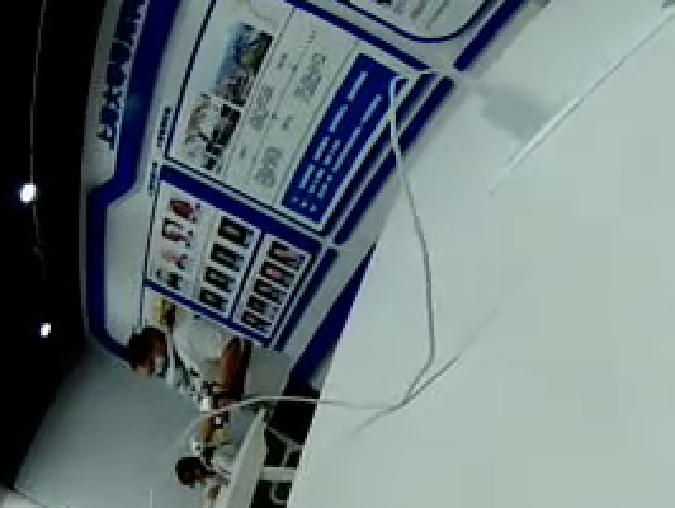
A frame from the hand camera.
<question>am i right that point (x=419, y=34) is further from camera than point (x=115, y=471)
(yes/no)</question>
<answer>no</answer>
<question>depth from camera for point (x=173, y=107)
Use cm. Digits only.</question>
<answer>270</answer>
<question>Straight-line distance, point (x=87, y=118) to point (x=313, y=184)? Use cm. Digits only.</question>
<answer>148</answer>
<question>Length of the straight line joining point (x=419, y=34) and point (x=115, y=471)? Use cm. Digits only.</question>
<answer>389</answer>
